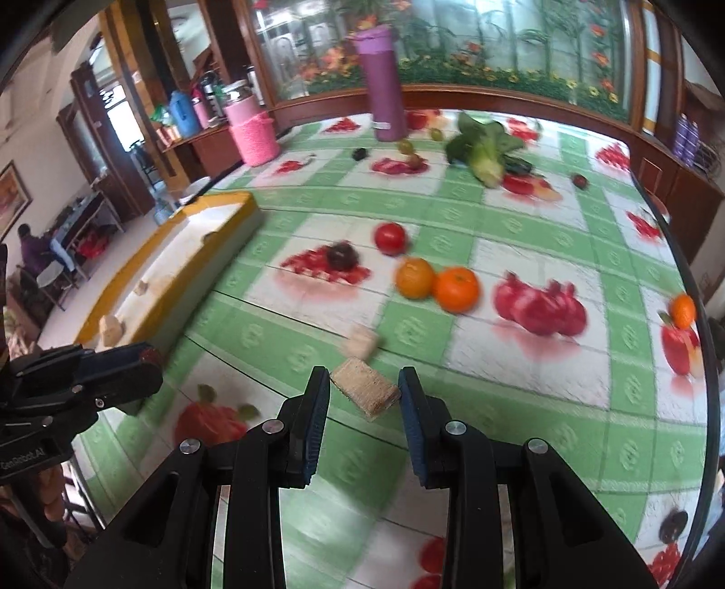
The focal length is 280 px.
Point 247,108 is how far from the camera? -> 15.4 in.
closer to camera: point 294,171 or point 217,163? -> Point 294,171.
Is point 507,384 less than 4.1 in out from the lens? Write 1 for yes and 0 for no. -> 0
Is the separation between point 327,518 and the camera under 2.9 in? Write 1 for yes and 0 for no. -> 0
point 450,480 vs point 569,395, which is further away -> Point 569,395.
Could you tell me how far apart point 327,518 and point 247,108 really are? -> 23.1 in.
